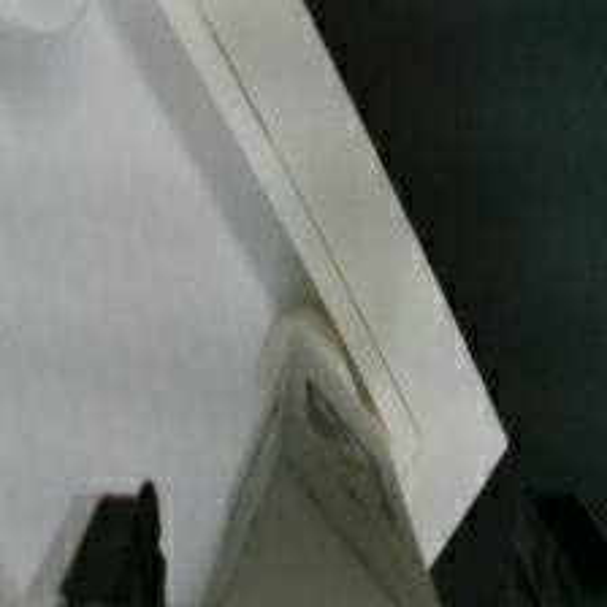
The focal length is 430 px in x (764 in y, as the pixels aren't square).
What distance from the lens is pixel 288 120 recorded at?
0.388 feet

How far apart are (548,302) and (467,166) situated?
0.147ft

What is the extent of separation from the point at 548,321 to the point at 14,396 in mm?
193

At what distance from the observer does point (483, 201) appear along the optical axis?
0.507 ft

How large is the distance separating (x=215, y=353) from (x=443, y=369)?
3.02 inches

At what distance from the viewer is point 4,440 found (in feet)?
0.48

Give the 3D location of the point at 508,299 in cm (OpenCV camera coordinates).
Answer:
(7.5, 0.0, 16.0)

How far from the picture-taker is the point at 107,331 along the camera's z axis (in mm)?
146

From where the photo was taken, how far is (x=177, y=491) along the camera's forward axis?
0.512ft

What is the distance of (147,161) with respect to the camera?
0.14 m

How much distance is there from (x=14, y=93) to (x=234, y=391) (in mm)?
88

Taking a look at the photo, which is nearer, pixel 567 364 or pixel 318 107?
pixel 318 107

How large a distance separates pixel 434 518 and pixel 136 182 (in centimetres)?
11.5

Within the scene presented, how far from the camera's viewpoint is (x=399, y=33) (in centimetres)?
14.5

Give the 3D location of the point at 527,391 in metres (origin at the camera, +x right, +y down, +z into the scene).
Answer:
(0.085, 0.020, 0.166)

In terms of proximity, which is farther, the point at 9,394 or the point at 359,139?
the point at 9,394

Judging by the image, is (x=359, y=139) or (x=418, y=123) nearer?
(x=359, y=139)

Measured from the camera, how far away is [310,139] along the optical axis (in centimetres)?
11.9

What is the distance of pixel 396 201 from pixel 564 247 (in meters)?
0.08

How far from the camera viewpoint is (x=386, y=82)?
0.15 m

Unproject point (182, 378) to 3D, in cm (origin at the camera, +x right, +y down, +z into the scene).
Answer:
(-4.4, 1.6, 15.1)
